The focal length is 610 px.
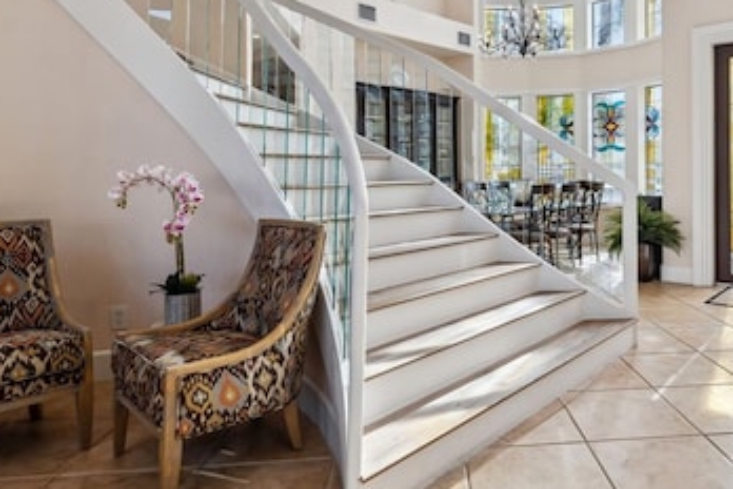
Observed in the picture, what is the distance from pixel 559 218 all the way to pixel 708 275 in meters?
1.69

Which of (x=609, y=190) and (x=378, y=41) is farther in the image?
(x=609, y=190)

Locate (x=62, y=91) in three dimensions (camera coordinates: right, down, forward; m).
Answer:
(-1.60, -0.84, 3.53)

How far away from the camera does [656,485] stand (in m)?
2.33

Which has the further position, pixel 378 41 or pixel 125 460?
pixel 378 41

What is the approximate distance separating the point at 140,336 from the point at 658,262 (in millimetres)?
4922

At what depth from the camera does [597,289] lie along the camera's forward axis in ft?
13.2

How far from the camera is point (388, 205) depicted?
4.16 metres

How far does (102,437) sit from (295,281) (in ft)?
3.91

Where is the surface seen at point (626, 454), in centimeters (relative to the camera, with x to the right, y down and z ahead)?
(112, 90, 259)

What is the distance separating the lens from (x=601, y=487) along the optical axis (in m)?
2.35

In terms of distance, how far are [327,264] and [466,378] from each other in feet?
3.03

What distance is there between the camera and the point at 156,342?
2.82 m

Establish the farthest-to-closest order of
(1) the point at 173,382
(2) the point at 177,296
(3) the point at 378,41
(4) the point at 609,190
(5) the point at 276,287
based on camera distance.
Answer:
(4) the point at 609,190, (3) the point at 378,41, (2) the point at 177,296, (5) the point at 276,287, (1) the point at 173,382

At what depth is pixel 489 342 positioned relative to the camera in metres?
3.26

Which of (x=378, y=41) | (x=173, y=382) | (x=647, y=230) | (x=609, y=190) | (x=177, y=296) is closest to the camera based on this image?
(x=173, y=382)

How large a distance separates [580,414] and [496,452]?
58 cm

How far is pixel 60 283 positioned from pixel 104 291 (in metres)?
0.29

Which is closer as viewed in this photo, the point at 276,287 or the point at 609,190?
the point at 276,287

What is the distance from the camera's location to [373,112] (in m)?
7.95

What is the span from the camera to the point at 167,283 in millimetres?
3400

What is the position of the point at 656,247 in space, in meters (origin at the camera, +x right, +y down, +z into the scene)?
(2.96, 0.04, 5.86)

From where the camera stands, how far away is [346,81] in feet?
21.7
